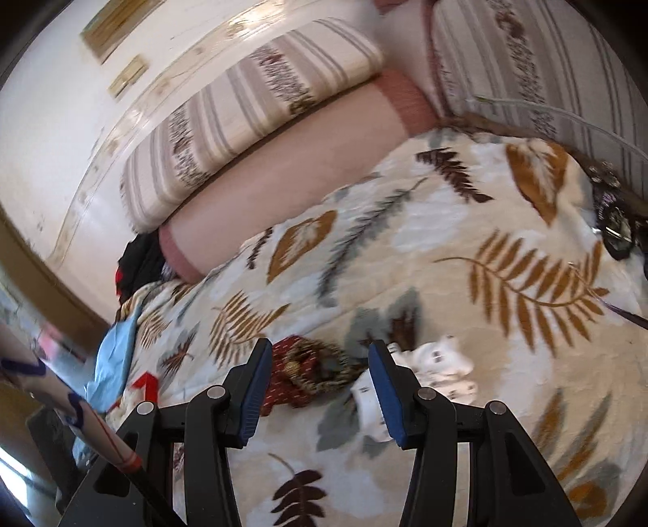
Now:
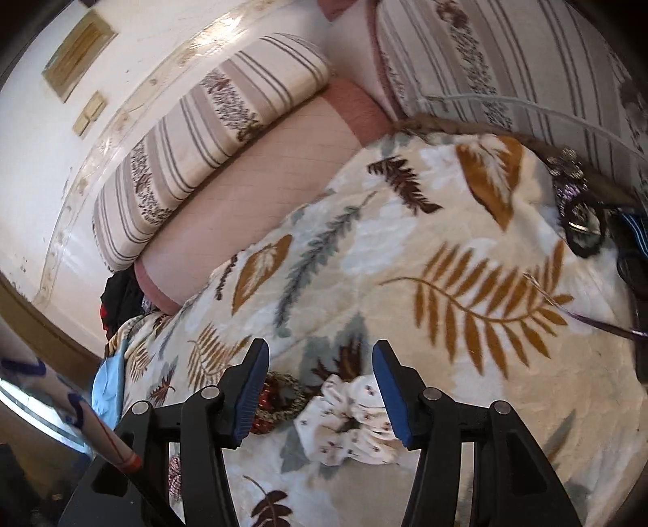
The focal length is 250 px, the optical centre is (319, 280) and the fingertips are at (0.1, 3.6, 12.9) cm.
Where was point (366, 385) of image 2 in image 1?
[433, 352]
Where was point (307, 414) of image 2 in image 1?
[364, 382]
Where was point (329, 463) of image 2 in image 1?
[381, 438]
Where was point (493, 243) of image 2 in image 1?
[540, 235]
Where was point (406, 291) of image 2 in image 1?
[461, 270]
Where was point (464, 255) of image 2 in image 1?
[514, 243]
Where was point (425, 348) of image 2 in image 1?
[481, 324]
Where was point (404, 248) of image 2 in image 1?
[457, 231]
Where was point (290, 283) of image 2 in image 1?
[335, 256]
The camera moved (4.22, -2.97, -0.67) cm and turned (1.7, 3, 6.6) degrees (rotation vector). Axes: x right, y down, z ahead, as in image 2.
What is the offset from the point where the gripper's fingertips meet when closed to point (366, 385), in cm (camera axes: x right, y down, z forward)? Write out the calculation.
Match in image 1: (433, 352)
Lens distortion: too large to triangulate
Depth ≈ 16.4 cm
Right of the camera ≈ 3.3 cm
Down from the camera ≈ 7.4 cm
From the fingertips = (right, down, depth) - fingertips = (3.3, 7.4, 16.4) - (0.1, 3.6, 12.9) = (3.2, 3.8, 3.5) cm
Is that point where the fingertips would close? no
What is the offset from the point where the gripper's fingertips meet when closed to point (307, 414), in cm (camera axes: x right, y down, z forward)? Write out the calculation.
Match in image 1: (364, 382)
Lens distortion: too large to triangulate
Depth ≈ 17.1 cm
Right of the camera ≈ -0.9 cm
Down from the camera ≈ 10.2 cm
From the fingertips = (right, down, depth) - fingertips = (-0.9, 10.2, 17.1) - (0.1, 3.6, 12.9) = (-1.0, 6.6, 4.2) cm
Is that point where the fingertips would close? no
